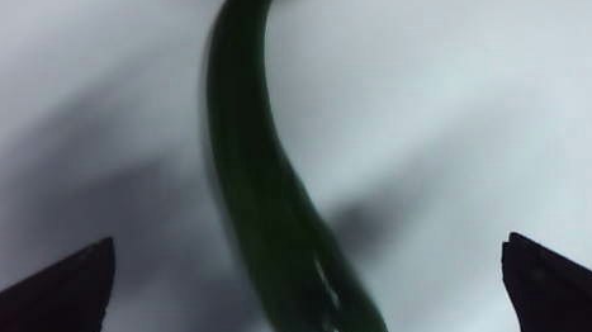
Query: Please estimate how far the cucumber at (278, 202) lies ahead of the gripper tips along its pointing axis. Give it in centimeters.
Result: 4.5cm
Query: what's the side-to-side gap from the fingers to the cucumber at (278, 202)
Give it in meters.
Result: Left: 0.010m
